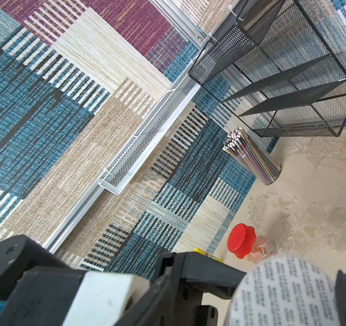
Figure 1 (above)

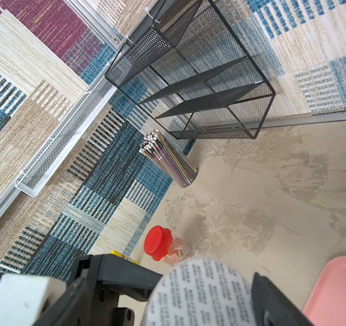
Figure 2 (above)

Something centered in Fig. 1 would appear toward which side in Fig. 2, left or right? left
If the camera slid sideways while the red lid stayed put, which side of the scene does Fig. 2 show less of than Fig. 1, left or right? left
